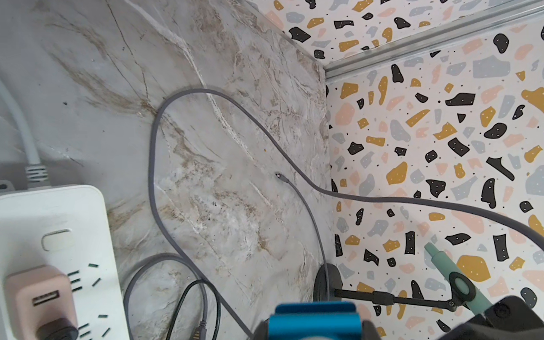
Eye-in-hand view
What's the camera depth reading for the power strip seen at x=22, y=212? The distance from the camera to the power strip seen at x=22, y=212 is 23.5 cm.
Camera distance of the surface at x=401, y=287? In this image, the depth of the surface at x=401, y=287 is roughly 64.8 cm.
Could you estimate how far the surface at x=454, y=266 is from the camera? The estimated depth of the surface at x=454, y=266 from the camera is 51.5 cm.
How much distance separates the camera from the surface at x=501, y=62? The scene depth at the surface at x=501, y=62 is 54.9 cm.
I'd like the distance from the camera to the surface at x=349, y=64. The depth of the surface at x=349, y=64 is 70.4 cm.
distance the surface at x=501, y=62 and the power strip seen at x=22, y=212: The power strip seen at x=22, y=212 lies at a distance from the surface at x=501, y=62 of about 78.2 cm.
